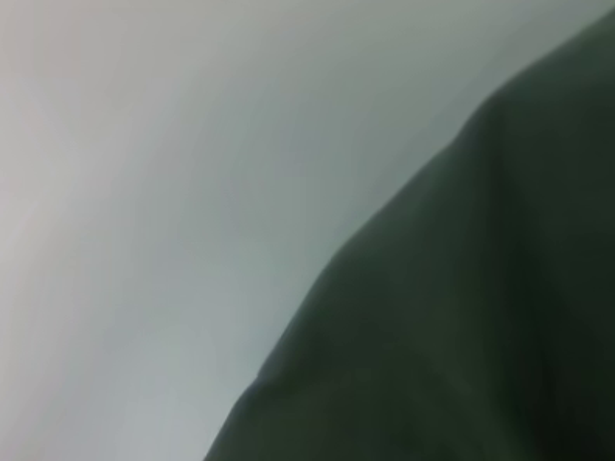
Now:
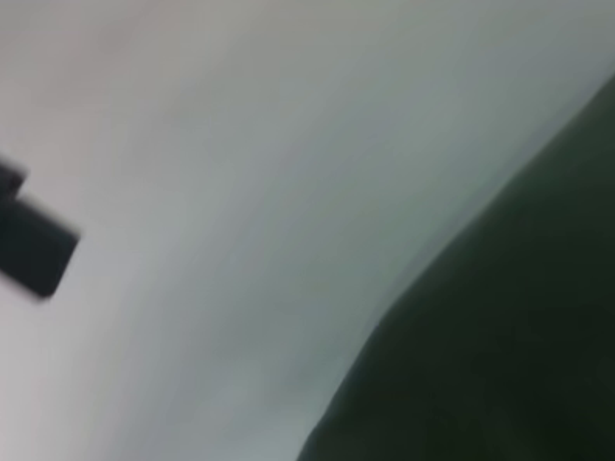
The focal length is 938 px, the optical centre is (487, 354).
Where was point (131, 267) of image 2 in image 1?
[41, 168]
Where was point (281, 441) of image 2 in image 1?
[222, 393]
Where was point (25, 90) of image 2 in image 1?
out of view
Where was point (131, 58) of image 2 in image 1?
out of view
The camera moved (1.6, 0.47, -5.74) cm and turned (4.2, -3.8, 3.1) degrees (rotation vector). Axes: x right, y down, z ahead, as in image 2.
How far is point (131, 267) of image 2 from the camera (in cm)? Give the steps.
Same point in image 1: (41, 168)
Lens distortion: too large to triangulate
Estimated depth ≈ 39.4 cm
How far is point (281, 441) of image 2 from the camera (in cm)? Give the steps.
Same point in image 1: (222, 393)
Lens distortion: small
With the camera's turn undone = (222, 393) rotated by (-4.2, 3.8, -3.1) degrees = (291, 474)
Shift in y = 474 − 441 = 33 px
Pixels from centre = 474 − 354 = 120 px
Depth = (focal length × move down − pixels from centre × move ahead) ÷ shift = (938 × 0.47 − 120 × (-5.74)) ÷ 33 = (440.86 − (-688.8)) ÷ 33 = 1129.66 ÷ 33 = 34.2 cm
